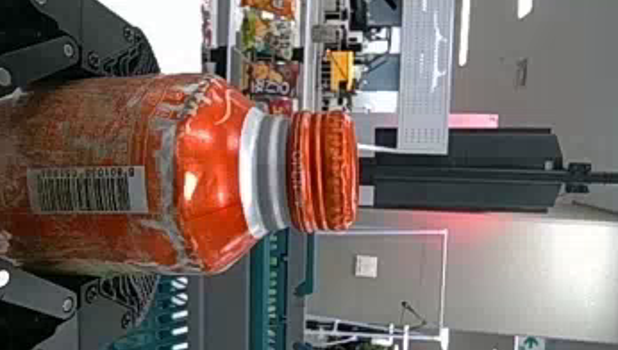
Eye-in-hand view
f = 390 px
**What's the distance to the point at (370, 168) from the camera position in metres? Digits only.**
1.52

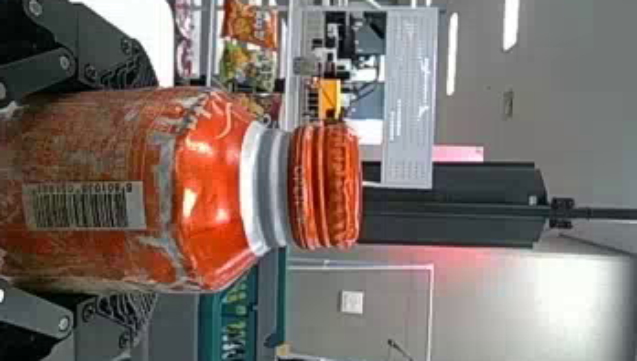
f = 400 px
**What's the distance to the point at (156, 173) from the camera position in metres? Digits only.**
0.12

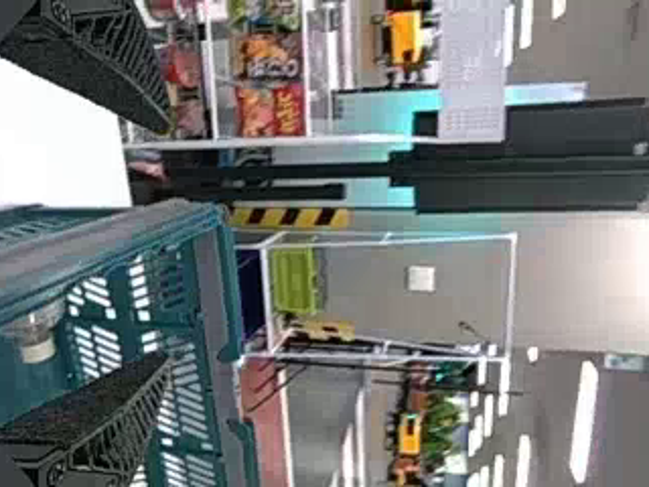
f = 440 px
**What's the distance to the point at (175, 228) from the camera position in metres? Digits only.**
0.35

